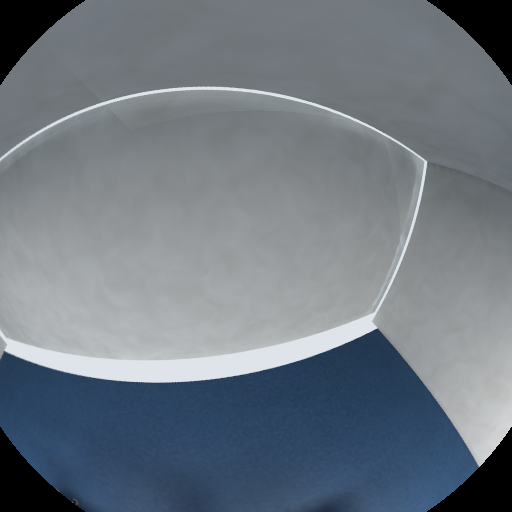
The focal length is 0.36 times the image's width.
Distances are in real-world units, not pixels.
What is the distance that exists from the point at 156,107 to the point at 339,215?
6.547 ft

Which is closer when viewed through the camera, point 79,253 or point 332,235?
point 79,253

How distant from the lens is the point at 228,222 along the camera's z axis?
61.08 inches

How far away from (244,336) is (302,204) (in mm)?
1816

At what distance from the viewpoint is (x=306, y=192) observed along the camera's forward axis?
1609mm

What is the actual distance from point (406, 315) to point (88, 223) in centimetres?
433.5

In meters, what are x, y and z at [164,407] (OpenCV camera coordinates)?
(-1.146, 1.898, 1.570)

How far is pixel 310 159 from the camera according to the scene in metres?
1.46

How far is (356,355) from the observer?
94.77 inches

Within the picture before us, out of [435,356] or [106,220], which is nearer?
[106,220]

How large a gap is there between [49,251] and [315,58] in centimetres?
263.9

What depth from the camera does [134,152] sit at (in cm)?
104.6

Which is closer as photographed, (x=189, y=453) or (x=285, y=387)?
(x=189, y=453)

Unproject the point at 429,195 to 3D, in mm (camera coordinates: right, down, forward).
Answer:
(2495, -870, 1730)

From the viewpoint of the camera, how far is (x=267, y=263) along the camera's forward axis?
1866 mm

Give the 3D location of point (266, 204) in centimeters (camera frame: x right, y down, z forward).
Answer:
(9.1, -44.7, 156.6)

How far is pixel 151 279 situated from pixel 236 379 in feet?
5.58

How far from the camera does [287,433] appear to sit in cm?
143.1

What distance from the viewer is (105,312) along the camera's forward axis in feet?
5.21

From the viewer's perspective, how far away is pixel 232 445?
1.28 m

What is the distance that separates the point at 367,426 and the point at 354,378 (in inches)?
31.73
